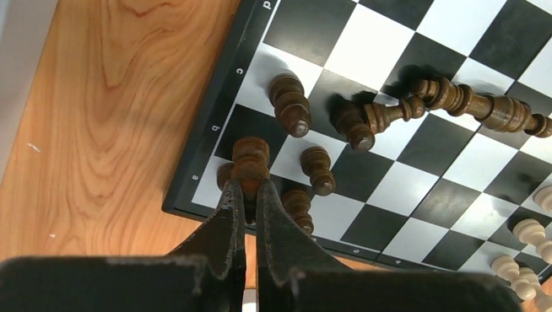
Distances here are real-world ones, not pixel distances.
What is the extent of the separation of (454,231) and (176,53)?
202 mm

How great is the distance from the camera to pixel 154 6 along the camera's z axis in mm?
162

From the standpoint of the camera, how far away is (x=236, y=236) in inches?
3.53

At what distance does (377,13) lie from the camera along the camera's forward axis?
0.162 metres

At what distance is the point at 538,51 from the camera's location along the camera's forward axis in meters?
0.182

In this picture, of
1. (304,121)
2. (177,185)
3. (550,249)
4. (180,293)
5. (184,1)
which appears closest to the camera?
(180,293)

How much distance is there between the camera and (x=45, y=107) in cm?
18.0

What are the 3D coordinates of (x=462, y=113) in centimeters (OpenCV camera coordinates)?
(8.9, -2.0, 17.7)

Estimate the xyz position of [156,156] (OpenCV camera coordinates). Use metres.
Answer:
(-0.068, 0.000, 0.203)

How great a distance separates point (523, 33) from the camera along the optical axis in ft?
0.578

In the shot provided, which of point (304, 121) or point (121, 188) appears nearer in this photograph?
point (304, 121)

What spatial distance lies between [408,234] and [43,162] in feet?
0.731

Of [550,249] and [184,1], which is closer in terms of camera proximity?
[184,1]

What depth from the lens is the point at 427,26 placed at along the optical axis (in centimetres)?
16.8

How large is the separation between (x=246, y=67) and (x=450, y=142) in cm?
12.0

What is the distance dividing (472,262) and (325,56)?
0.188 meters

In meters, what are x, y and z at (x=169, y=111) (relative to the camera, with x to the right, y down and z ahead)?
(-0.057, -0.024, 0.190)

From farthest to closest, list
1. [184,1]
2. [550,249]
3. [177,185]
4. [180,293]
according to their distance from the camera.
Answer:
[550,249] > [177,185] > [184,1] > [180,293]

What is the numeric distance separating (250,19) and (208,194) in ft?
0.316

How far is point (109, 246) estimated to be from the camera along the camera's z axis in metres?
0.233

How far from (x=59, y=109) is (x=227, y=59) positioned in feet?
0.307

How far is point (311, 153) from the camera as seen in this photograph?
0.627 feet
